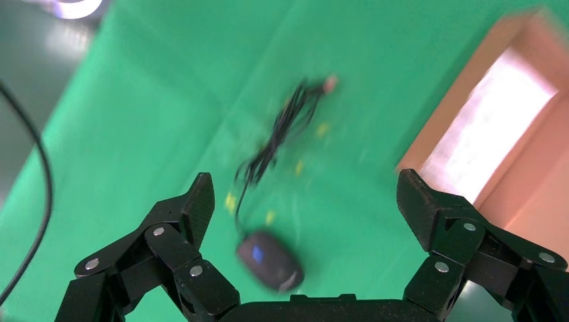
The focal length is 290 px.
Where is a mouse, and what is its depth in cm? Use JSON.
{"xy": [268, 261], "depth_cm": 38.3}
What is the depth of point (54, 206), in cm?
33.5
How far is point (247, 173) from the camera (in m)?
0.369
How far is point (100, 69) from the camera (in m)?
0.313
